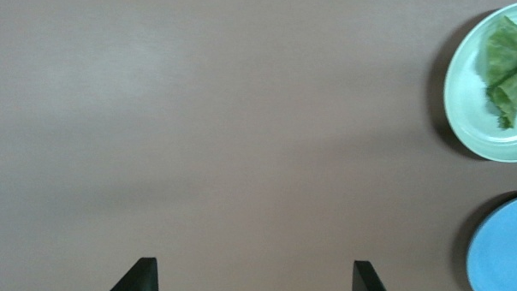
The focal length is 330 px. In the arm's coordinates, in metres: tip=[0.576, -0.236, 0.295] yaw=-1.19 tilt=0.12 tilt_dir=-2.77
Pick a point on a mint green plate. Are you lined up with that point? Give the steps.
Mint green plate: pixel (472, 116)
Spot straight below the gripper: (269, 152)
Offset right in the image ≈ 0.272 m
Offset up in the image ≈ 0.043 m
Image right, in the arm's axes = (cos(yaw), sin(yaw)) = (cos(-1.19), sin(-1.19)) = (0.372, -0.928)
Image up, in the arm's axes = (-sin(yaw), cos(yaw)) = (0.928, 0.372)
Move = offset right × image right + offset up × image up = 0.272 × (0.372, -0.928) + 0.043 × (0.928, 0.372) = (0.141, -0.236) m
Goal = tip + move = (0.576, -0.236) + (0.141, -0.236) = (0.717, -0.472) m
Length of the move = √(0.141² + (-0.236)²) = 0.275 m
Lined up (within 0.02 m)? 0.275 ≥ 0.02, so no
